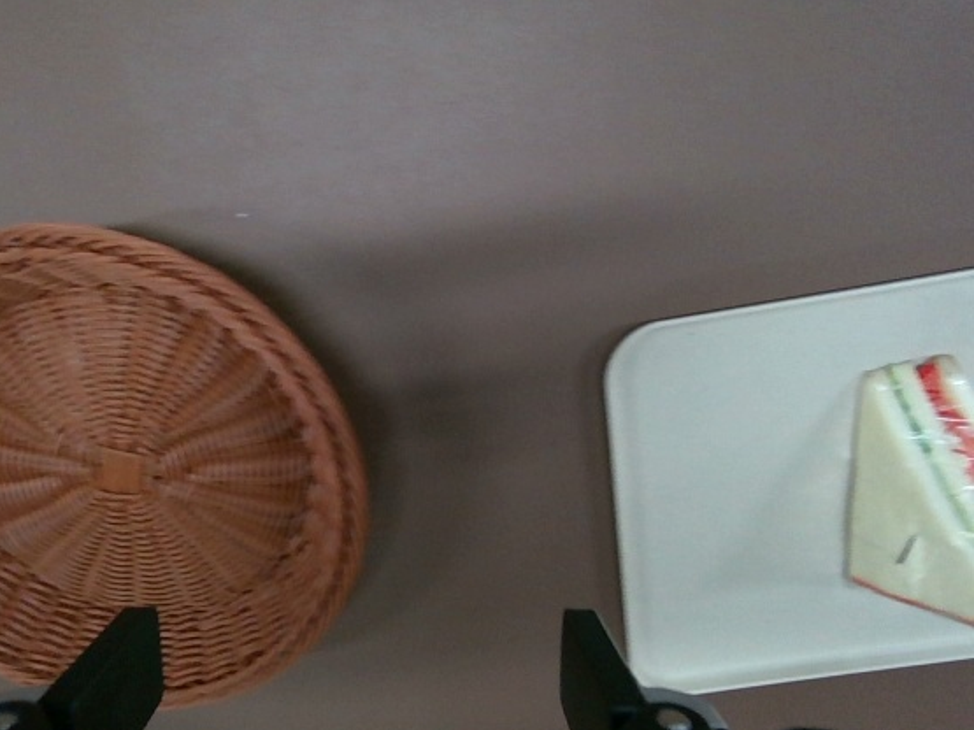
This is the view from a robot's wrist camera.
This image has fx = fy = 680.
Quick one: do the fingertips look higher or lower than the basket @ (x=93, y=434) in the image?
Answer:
lower
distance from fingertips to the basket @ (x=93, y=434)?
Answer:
approx. 0.297 m
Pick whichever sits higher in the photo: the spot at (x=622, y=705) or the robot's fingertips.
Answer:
the robot's fingertips
